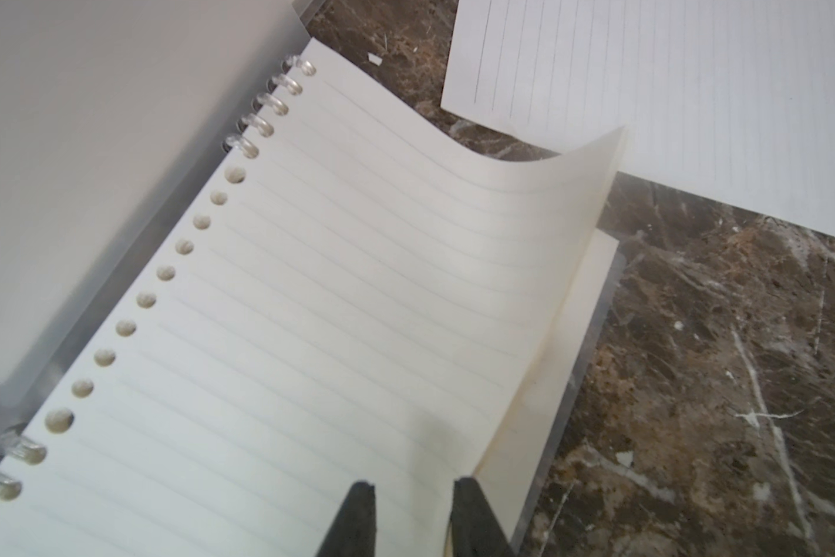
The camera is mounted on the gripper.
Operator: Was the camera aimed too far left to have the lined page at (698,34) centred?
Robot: yes
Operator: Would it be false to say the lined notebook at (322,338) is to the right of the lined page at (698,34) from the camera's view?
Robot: yes
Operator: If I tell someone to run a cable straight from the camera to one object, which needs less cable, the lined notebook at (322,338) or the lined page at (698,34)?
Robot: the lined notebook
